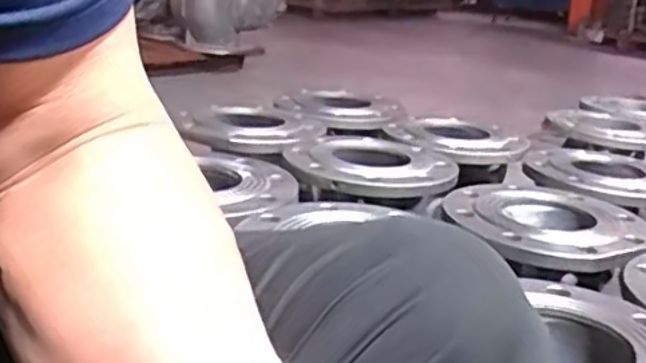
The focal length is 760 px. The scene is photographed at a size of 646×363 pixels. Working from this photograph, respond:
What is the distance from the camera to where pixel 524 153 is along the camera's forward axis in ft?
3.391

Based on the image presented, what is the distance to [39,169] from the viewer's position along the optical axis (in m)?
0.318

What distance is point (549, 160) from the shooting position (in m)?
1.008

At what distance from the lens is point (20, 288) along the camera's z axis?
11.79 inches

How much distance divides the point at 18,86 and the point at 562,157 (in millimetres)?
849

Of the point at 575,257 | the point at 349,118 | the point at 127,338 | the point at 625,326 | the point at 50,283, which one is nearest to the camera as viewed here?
the point at 127,338

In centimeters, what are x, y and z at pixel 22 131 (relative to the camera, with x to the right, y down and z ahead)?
(-11.9, -2.0, 30.9)

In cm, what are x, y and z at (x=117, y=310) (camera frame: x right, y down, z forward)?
(-7.1, 4.5, 27.1)

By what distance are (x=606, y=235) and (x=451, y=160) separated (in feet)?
0.918

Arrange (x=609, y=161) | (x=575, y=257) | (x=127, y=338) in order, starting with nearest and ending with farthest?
(x=127, y=338) → (x=575, y=257) → (x=609, y=161)

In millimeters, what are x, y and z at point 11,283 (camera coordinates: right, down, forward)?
(-120, 39, 304)

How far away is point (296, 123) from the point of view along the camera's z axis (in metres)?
1.086

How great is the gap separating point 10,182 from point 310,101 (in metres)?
0.928

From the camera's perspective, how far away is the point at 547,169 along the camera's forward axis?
0.967 metres

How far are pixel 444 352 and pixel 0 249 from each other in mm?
179

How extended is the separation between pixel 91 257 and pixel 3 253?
0.048m

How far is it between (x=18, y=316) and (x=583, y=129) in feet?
3.490

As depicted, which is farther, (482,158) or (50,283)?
(482,158)

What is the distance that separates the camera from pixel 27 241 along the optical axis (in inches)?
11.98

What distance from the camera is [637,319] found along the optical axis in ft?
1.839

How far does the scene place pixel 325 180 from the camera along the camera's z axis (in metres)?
0.860

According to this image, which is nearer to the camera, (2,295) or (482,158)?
(2,295)

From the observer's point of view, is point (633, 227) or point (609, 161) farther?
point (609, 161)
